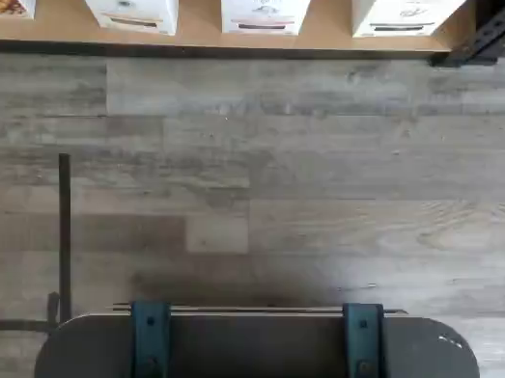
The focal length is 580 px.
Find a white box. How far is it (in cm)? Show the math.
Pixel: (384, 11)
Opposite edges: (352, 12), (453, 12)
Apparent size = 453 - 352 = 101 px
Physical size ~ 14.6 cm
Depth = focal length * physical size / apparent size = 580 * 14.6 / 101 = 83.8 cm
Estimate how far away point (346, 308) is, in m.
0.635
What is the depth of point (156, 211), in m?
0.995
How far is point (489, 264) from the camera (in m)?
0.979
